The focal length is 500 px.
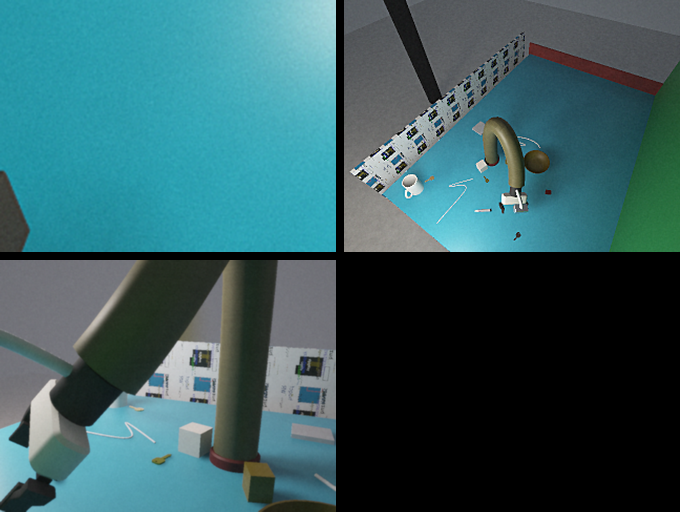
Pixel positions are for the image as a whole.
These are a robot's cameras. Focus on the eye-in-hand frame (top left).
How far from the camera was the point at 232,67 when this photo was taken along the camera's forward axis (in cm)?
20.5

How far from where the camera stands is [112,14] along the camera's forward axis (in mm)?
196

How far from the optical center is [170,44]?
200mm

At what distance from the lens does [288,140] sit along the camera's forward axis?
211mm
